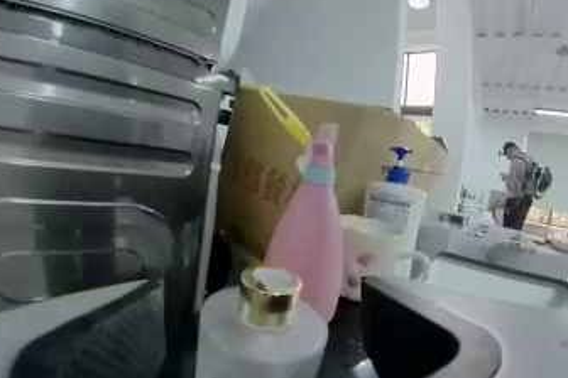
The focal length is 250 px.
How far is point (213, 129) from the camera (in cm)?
50.3
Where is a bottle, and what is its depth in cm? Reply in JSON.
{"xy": [308, 238], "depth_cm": 23.0}
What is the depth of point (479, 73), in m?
3.729
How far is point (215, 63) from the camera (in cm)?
48.8
